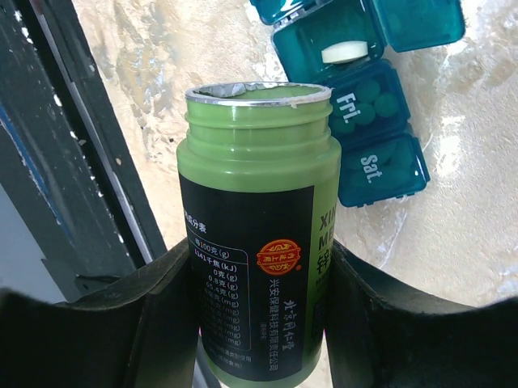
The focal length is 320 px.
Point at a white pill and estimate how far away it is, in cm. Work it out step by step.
Position in the image: (344, 52)
Opposite edges: (322, 56), (368, 48)
Apparent span = √((368 - 322)² + (56 - 48)²) = 47 px
Physical span ≈ 1.8 cm
Distance = focal length · physical span / apparent span = 320 · 1.8 / 47 = 12.3 cm
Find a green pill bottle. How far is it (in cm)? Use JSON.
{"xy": [257, 155], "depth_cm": 7.7}
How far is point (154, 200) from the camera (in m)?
0.230
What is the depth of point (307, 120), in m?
0.077
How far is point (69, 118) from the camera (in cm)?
21.8
